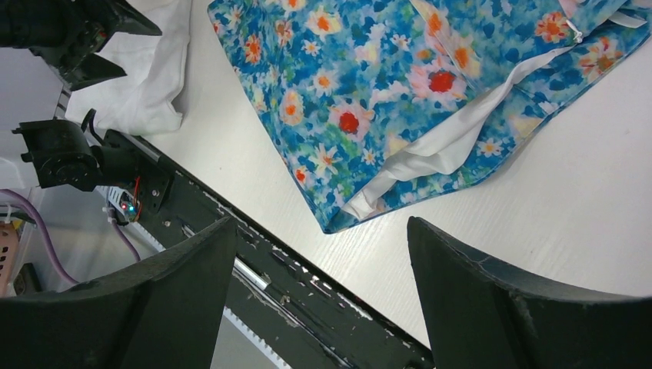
Where in the image do you see the black rail, and how far from the camera (in inches)? If something is missing from the image, reply "NOT_FOUND". Answer: <307, 300>, 15.4 inches
How far does the surface at <566, 292> lie from the point of view of this shot? Give it in inches. Answer: ~2.6 inches
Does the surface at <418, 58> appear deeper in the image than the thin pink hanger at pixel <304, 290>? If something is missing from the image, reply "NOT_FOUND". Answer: NOT_FOUND
